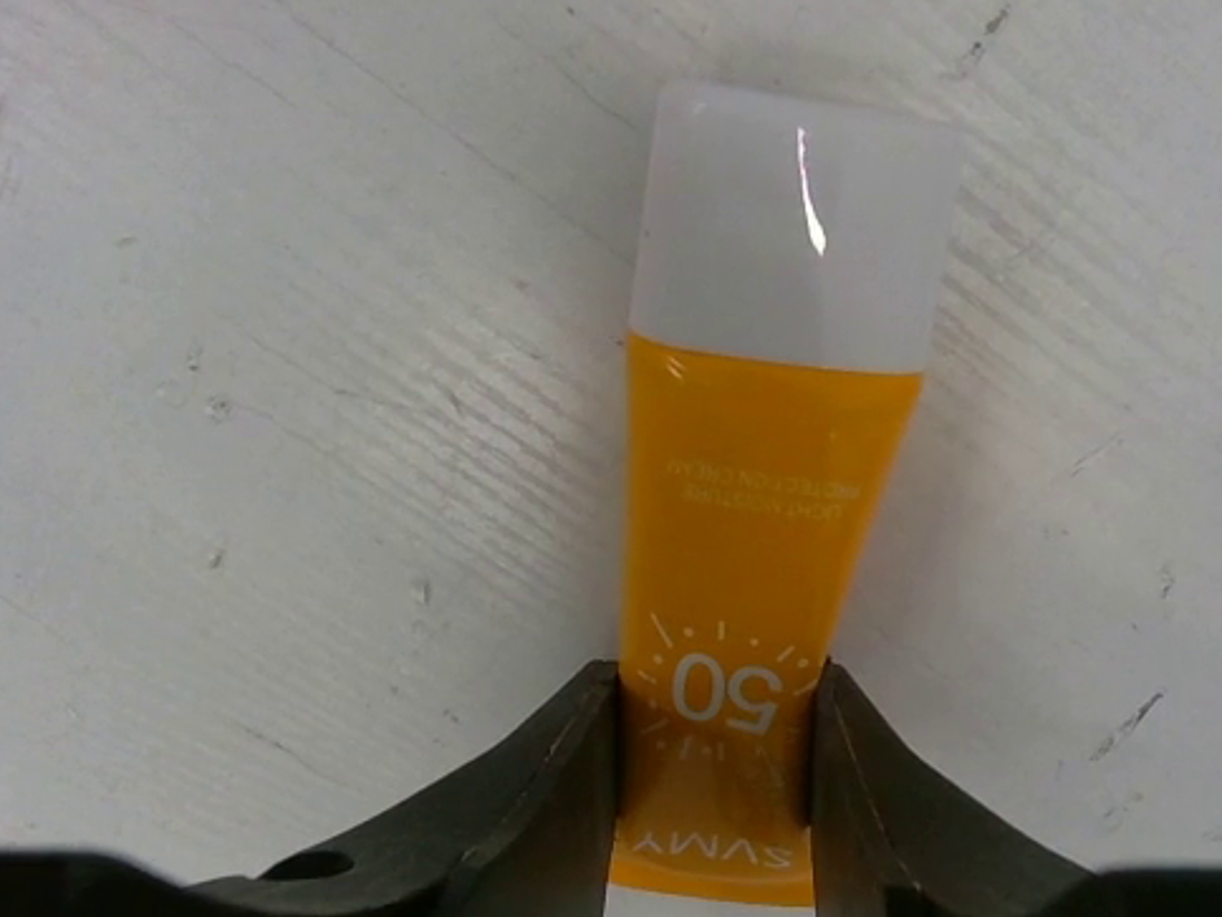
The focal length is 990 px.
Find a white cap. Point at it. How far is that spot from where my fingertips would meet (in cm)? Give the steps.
Where the fingertips would meet: at (716, 683), depth ≈ 14.9 cm
White cap: at (794, 231), depth ≈ 11.1 cm
Ahead = object depth − fingertip depth = 11.1 − 14.9 = -3.8 cm
Right of the fingertips ≈ 1.0 cm
Down from the fingertips ≈ -5.5 cm
Straight-line distance = √(ahead² + right² + down²) = √((-3.8)² + 1.0² + (-5.5)²) = 6.8 cm
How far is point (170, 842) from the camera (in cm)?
16.2
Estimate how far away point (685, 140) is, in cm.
10.9
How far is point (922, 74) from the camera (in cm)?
12.0
